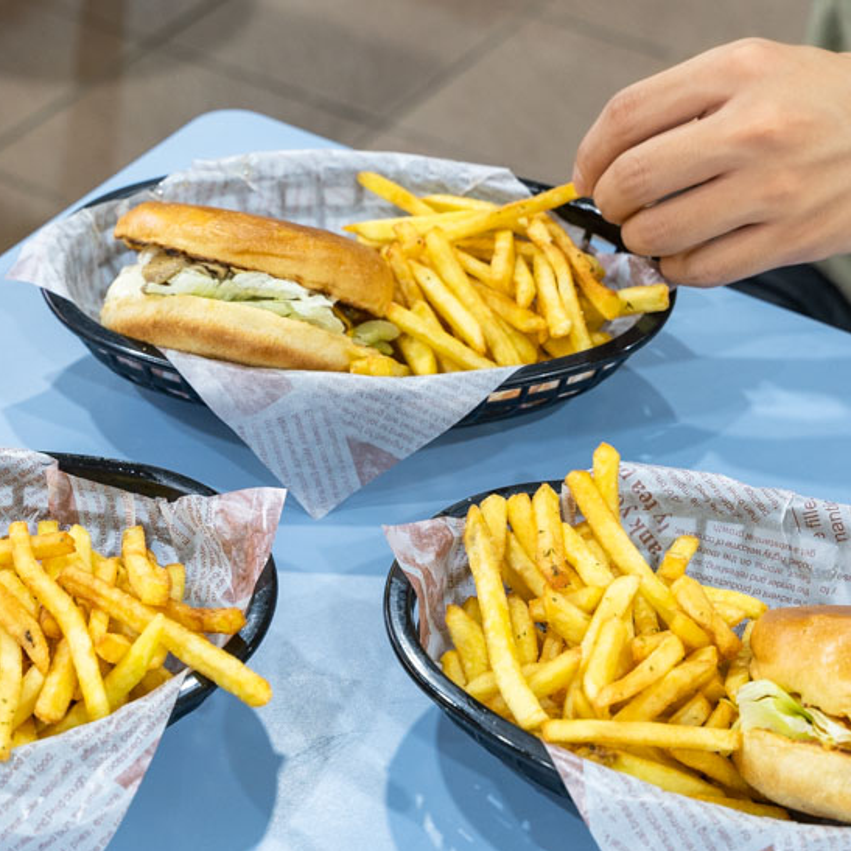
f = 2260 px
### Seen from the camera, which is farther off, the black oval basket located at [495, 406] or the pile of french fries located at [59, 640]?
the black oval basket

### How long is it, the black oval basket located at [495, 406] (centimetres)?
23.4 centimetres

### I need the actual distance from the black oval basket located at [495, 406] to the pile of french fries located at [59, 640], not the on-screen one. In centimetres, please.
21.6 centimetres

